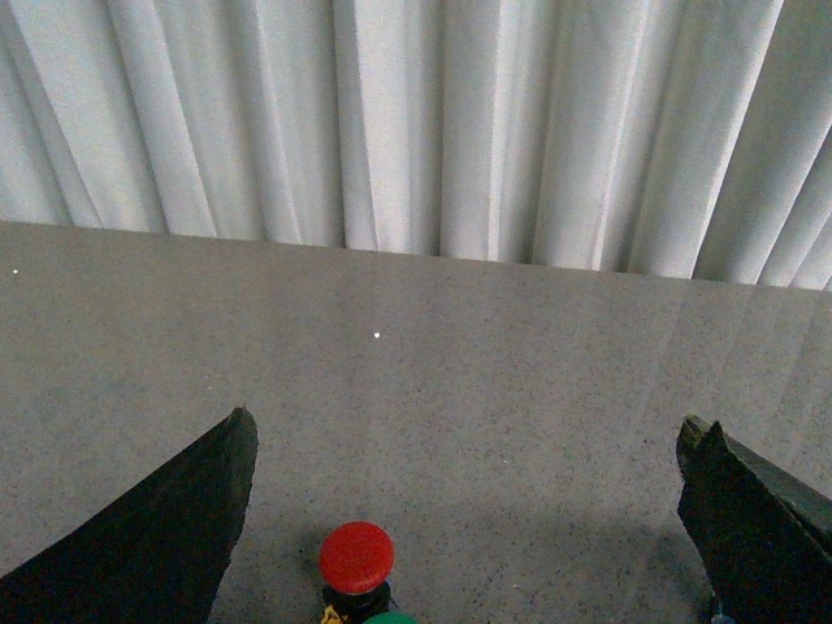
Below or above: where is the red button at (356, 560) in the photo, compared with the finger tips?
below
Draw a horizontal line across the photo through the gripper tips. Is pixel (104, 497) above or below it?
below
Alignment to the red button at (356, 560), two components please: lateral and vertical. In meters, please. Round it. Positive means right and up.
[-0.04, -0.16]
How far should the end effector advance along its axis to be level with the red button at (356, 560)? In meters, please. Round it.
0.08
